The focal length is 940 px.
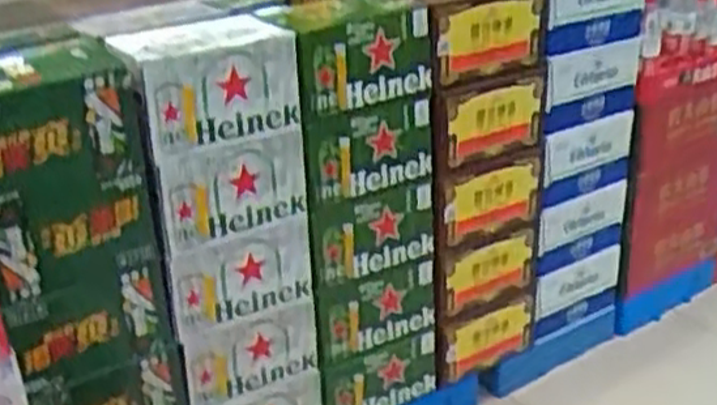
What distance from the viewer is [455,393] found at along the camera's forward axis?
2.242 meters

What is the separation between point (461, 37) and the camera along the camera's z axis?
192.8cm

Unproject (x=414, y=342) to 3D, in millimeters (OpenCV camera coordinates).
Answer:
(125, 312, 2097)

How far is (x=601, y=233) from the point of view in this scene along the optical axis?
237.7 centimetres

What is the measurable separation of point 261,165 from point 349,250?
0.288 metres

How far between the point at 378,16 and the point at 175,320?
27.12 inches

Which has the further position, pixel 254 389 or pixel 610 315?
pixel 610 315

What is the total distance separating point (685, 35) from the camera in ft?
8.128

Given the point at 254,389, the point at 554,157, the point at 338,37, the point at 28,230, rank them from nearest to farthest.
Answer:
the point at 28,230
the point at 338,37
the point at 254,389
the point at 554,157

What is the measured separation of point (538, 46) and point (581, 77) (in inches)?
5.32

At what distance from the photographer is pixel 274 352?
1930 mm

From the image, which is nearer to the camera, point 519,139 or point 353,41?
point 353,41

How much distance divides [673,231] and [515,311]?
573mm

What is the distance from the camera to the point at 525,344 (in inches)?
92.85

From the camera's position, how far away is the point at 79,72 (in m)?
1.556

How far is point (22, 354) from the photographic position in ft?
5.344

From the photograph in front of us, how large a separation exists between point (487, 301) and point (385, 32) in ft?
2.398

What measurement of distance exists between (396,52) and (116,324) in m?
0.737

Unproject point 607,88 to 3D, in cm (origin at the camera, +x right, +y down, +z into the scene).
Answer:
(59.4, -27.2, 222.9)

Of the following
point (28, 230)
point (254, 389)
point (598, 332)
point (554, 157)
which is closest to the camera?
point (28, 230)

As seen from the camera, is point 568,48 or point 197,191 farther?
point 568,48

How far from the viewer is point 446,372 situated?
2196mm

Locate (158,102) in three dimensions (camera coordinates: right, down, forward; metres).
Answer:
(-0.341, -0.170, 1.616)
